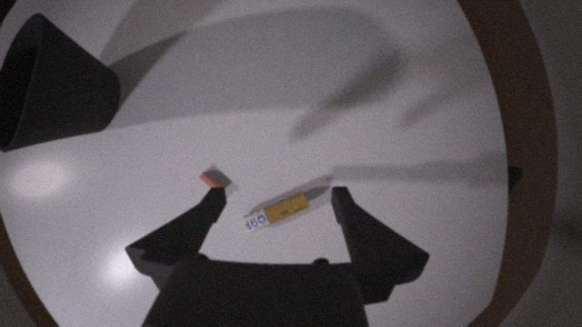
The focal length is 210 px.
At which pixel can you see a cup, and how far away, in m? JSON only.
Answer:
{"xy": [80, 95], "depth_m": 0.084}

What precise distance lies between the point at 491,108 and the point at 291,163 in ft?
0.946

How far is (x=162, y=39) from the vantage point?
138mm

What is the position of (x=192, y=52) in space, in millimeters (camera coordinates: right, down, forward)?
(-82, -92, 144)

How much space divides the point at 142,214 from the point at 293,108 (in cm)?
16.0

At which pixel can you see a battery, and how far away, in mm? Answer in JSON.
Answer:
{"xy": [275, 212], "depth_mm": 150}

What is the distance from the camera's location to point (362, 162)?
0.169 m

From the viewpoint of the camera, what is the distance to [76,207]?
138 millimetres

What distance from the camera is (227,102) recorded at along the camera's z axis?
0.152m

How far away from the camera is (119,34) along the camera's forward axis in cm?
13.0

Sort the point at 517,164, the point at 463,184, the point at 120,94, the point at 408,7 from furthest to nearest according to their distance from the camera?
the point at 517,164
the point at 463,184
the point at 408,7
the point at 120,94

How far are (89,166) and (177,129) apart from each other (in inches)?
4.43

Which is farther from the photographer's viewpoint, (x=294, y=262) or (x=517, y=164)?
(x=517, y=164)

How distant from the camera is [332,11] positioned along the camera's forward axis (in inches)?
6.05

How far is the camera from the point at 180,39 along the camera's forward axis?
14.1 centimetres

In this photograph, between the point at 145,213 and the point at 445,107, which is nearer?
the point at 145,213

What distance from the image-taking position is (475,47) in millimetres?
178

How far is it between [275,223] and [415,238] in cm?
14.7

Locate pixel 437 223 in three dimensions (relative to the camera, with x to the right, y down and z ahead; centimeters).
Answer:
(16.4, 6.8, 18.8)
